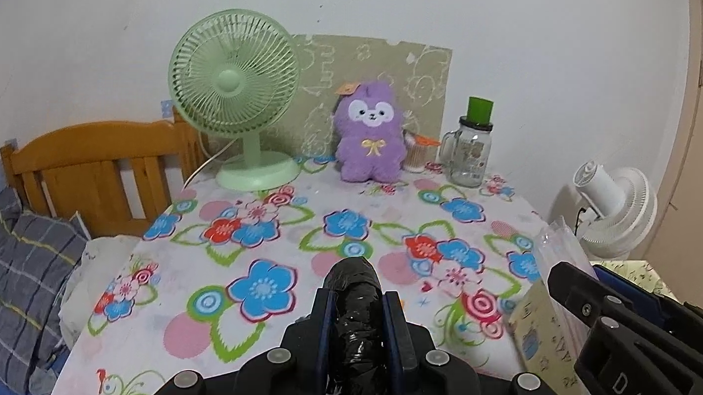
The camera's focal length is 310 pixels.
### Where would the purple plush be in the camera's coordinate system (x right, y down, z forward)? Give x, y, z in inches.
(1.2, -7.9, 22.8)

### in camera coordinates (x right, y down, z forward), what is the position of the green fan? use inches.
(-7.0, -8.8, 15.3)

